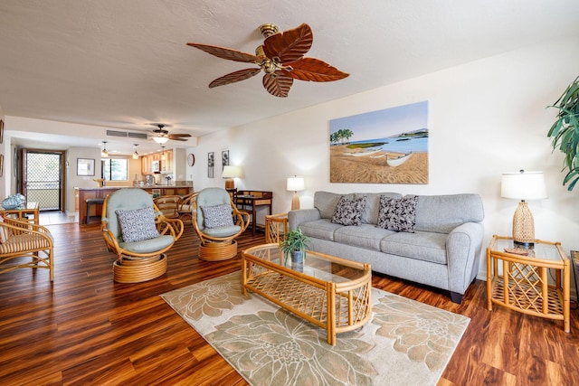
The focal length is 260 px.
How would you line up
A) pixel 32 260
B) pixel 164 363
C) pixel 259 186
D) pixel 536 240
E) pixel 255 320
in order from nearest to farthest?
1. pixel 164 363
2. pixel 255 320
3. pixel 536 240
4. pixel 32 260
5. pixel 259 186

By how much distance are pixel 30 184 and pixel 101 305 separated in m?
9.25

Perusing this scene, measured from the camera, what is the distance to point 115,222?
122 inches

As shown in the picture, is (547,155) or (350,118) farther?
(350,118)

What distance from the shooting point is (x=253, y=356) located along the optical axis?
1.70 metres

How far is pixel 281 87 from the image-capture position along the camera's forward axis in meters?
2.64

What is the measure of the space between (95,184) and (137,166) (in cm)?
283

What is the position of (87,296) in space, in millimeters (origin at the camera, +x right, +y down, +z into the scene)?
(-1994, 1017, 2547)

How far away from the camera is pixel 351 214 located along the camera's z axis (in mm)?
3592

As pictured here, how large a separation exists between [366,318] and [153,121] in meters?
6.05

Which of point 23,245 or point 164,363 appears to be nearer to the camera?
point 164,363

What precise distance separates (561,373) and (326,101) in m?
4.12

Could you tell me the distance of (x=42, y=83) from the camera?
11.8 ft

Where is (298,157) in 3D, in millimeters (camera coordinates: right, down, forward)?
(168, -690, 5051)

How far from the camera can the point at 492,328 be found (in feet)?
6.66

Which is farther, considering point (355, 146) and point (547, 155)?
point (355, 146)

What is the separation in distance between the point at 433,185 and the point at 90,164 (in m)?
9.95

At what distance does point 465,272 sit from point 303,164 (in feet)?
10.4

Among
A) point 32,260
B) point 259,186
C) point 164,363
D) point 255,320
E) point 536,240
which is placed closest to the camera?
point 164,363

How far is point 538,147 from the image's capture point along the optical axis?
266 cm

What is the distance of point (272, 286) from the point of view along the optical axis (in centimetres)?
263

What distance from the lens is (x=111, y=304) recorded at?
239 centimetres

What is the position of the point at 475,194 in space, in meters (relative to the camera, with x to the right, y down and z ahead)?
(2.12, 0.02, 2.95)
